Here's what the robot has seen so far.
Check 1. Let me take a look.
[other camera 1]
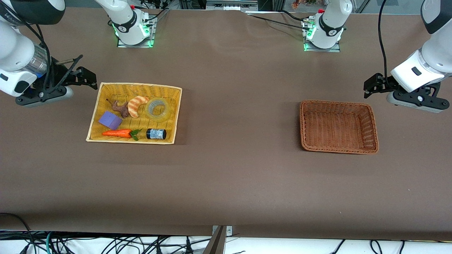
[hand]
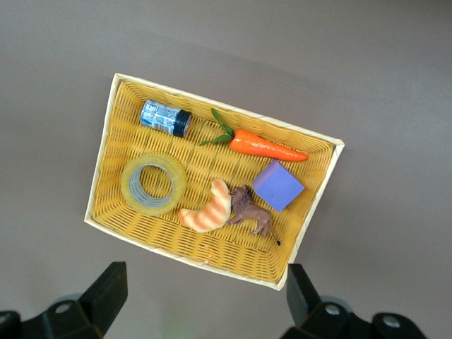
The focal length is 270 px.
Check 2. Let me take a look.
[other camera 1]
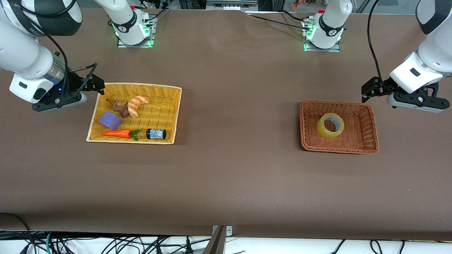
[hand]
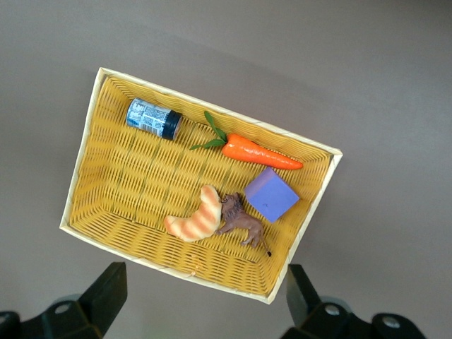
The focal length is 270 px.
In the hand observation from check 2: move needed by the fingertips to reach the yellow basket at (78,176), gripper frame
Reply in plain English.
Should be 22.8 centimeters to the left, 1.7 centimeters up and 28.2 centimeters forward.

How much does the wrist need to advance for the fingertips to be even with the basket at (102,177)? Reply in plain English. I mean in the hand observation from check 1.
33.7 centimeters along the approach axis.

